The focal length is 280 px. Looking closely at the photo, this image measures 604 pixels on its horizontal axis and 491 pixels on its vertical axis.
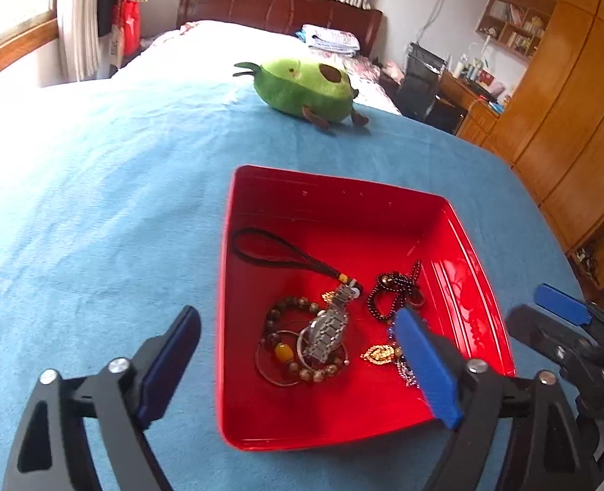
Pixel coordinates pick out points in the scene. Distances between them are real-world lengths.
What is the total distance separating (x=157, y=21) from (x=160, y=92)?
2.269 meters

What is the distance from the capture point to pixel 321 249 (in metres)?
0.301

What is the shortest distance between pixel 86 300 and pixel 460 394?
277 millimetres

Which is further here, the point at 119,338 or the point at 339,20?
the point at 339,20

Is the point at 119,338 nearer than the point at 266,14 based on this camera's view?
Yes

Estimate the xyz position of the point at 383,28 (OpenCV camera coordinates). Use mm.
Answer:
(803, -2098, 2012)

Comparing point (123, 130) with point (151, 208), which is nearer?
point (151, 208)

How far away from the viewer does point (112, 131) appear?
1.107 ft

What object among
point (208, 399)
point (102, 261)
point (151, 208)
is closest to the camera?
point (208, 399)

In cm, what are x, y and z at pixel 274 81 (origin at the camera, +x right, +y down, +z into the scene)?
(-4.4, -26.9, 40.2)

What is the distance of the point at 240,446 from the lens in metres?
0.120

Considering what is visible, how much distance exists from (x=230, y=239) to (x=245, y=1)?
8.423 ft

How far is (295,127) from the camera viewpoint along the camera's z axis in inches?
17.32

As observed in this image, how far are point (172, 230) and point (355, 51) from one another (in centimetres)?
226.1

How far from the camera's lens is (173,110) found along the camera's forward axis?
399mm

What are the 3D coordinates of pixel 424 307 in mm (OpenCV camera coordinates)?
(138, 70, 288)

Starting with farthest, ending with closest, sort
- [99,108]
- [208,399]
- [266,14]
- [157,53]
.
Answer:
[266,14], [157,53], [99,108], [208,399]

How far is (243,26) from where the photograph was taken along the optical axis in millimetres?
1724

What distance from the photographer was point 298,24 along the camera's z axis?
1.910 m

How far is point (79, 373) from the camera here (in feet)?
0.515

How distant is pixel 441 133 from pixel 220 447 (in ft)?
2.565

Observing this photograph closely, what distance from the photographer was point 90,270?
0.213 m

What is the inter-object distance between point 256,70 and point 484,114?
217.5 cm
